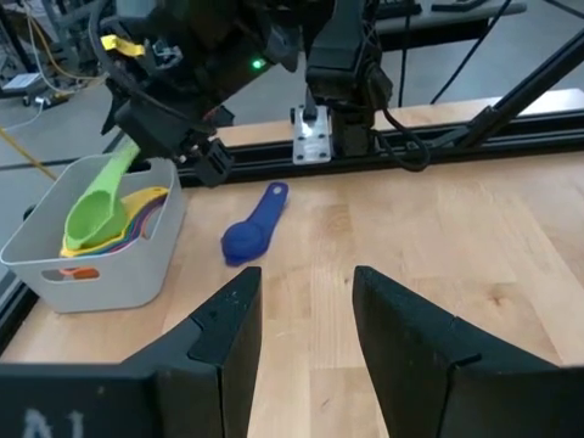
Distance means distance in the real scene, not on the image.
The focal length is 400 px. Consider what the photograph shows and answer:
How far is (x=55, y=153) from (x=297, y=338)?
9.957 feet

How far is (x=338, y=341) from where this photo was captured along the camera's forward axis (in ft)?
1.095

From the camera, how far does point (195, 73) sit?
1.002ft

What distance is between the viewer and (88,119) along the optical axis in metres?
3.183

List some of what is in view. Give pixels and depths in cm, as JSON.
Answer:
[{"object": "green cup", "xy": [95, 215], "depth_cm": 38.5}, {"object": "basket", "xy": [111, 270], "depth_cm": 34.8}]

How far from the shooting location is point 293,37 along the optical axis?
34.4cm

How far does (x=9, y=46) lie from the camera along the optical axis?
147.69 inches

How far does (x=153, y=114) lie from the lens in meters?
0.302

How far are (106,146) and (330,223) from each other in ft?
8.862

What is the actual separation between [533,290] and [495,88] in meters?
2.597

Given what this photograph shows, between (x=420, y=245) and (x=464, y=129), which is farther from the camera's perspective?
(x=464, y=129)

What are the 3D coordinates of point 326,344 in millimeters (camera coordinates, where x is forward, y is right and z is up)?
(332, 29, -106)

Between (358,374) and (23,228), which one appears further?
(23,228)

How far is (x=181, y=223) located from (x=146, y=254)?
128mm

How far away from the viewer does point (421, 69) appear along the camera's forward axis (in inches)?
110.20

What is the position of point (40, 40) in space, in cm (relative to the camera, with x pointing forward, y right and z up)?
(376.2, -249.4, 177.0)

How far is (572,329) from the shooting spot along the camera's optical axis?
1.043 ft
